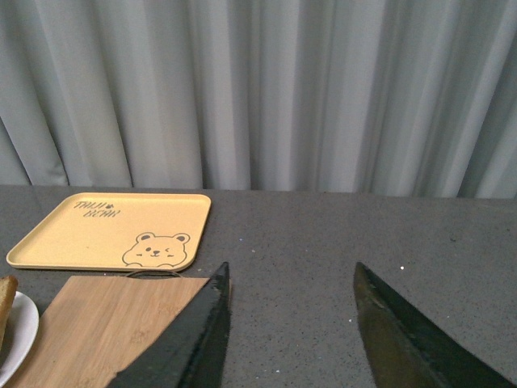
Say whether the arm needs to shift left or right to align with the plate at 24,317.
left

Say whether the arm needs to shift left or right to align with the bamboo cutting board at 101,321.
left

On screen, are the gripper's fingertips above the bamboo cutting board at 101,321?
yes

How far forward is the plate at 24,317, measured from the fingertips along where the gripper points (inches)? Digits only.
7.6

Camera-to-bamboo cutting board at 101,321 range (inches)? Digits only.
16.0

